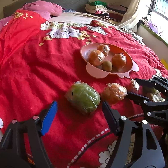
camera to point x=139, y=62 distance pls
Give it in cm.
approximately 22.7 centimeters

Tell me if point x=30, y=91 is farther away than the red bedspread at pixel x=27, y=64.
no

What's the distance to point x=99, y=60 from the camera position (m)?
approximately 0.167 meters

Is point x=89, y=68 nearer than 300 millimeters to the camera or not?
yes

